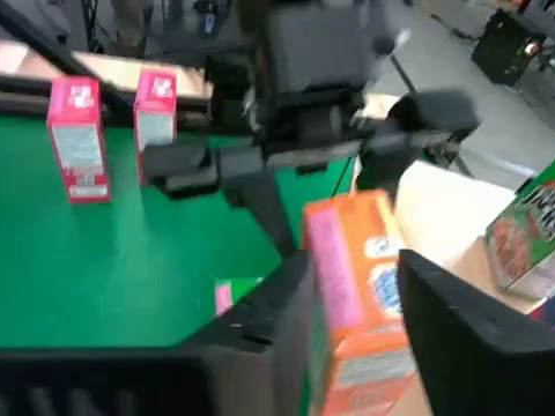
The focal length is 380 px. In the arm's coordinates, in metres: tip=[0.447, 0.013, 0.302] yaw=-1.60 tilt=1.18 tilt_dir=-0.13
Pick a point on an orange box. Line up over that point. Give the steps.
Orange box: at (361, 365)
Going straight down, the gripper lands at: (330, 330)
Offset right in the image ≈ 0.014 m
Offset up in the image ≈ -0.007 m
Image right, in the arm's axes = (cos(yaw), sin(yaw)) = (cos(-1.60), sin(-1.60)) = (-0.029, -1.000)
Image up, in the arm's axes = (-sin(yaw), cos(yaw)) = (1.000, -0.029)
Move = offset right · image right + offset up · image up = 0.014 · (-0.029, -1.000) + (-0.007) · (1.000, -0.029) = (-0.007, -0.014) m
Target = tip + move = (0.447, 0.013) + (-0.007, -0.014) = (0.440, -0.001) m
Distance to move = √((-0.007)² + (-0.014)²) = 0.016 m
Lined up already (within 0.02 m)? 0.016 < 0.02, so yes
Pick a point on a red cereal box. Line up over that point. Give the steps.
Red cereal box: at (156, 99)
Going straight down, the gripper lands at: (330, 330)
Offset right in the image ≈ -0.164 m
Offset up in the image ≈ 0.305 m
Image right, in the arm's axes = (cos(yaw), sin(yaw)) = (cos(-1.60), sin(-1.60)) = (-0.029, -1.000)
Image up, in the arm's axes = (-sin(yaw), cos(yaw)) = (1.000, -0.029)
Move = offset right · image right + offset up · image up = -0.164 · (-0.029, -1.000) + 0.305 · (1.000, -0.029) = (0.310, 0.155) m
Target = tip + move = (0.447, 0.013) + (0.310, 0.155) = (0.757, 0.168) m
Distance to move = √(0.310² + 0.155²) = 0.347 m
Lined up already (within 0.02 m)? 0.347 ≥ 0.02, so no
